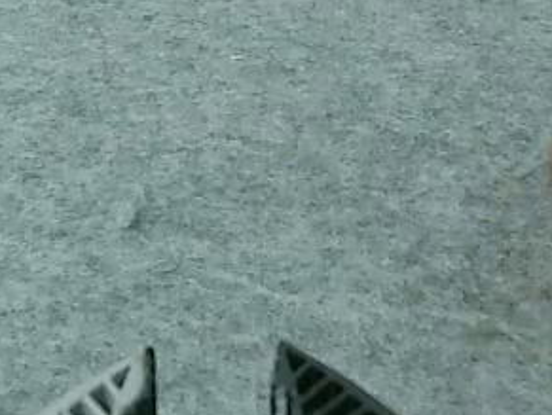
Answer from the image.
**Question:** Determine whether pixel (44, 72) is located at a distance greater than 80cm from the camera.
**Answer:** no

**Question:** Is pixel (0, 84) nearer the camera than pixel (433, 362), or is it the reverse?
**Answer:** pixel (433, 362)

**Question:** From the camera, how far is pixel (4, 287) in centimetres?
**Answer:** 29.9cm

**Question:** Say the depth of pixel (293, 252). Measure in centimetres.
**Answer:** 31.5cm

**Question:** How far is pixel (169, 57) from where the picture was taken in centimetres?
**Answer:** 39.6cm

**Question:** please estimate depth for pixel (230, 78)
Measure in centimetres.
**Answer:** 38.8cm

